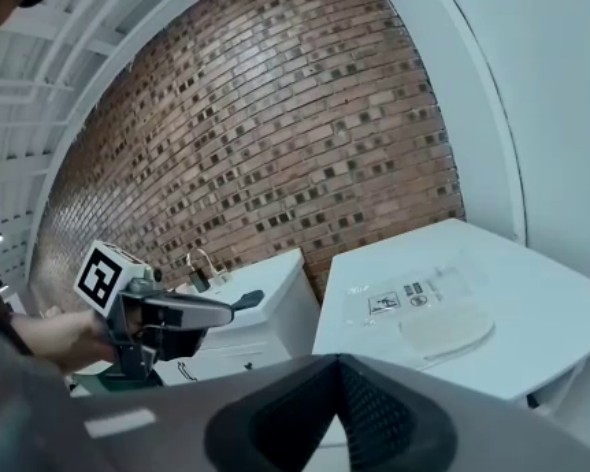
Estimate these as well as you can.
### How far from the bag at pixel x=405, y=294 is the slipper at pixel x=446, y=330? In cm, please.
16

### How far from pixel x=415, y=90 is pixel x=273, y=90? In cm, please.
64

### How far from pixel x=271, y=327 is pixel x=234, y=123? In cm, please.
93

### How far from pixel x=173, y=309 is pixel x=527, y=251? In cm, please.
74

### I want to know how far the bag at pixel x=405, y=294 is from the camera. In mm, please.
434

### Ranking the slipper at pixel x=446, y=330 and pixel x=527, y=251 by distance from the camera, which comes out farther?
pixel x=527, y=251

